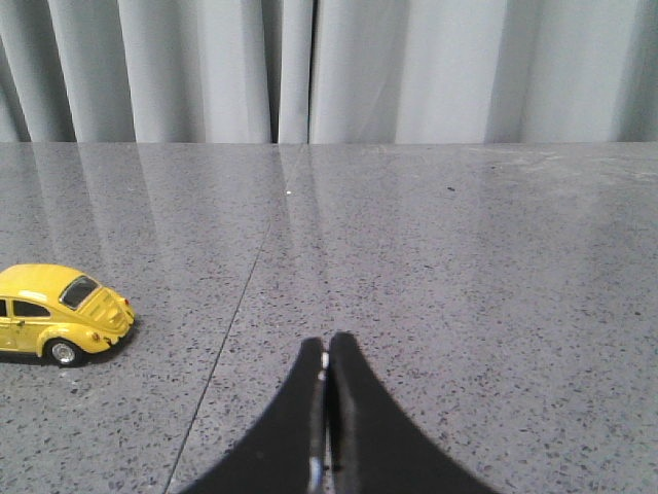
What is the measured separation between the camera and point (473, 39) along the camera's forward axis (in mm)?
628

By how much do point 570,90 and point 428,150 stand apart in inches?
7.97

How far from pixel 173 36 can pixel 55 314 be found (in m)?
0.515

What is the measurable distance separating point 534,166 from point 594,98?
0.165 meters

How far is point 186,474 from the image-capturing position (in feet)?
0.656

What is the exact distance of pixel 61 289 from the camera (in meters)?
0.264

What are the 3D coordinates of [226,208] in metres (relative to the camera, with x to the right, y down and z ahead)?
(-0.091, -0.024, 0.465)

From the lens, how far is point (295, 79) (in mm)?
651

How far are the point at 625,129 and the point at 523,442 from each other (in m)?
0.601

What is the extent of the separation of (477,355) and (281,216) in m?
0.230

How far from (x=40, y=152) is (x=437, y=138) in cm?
51.7

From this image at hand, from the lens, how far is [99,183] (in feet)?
1.757

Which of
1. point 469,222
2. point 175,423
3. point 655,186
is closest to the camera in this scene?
point 175,423

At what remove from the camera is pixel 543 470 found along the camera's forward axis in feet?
0.656

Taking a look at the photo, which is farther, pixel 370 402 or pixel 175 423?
pixel 175 423

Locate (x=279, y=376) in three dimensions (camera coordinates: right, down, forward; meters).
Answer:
(-0.023, 0.070, 0.253)

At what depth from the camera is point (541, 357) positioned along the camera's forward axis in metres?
0.263

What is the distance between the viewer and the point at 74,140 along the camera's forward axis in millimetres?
751

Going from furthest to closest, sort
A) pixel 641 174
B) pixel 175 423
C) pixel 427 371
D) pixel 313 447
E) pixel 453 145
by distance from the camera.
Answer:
pixel 453 145 > pixel 641 174 > pixel 427 371 > pixel 175 423 > pixel 313 447

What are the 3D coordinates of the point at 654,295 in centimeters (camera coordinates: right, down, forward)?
(20.4, 3.8, 31.7)

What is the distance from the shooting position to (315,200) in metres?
0.483

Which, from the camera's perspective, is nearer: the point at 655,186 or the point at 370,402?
the point at 370,402

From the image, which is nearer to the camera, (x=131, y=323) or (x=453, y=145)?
(x=131, y=323)
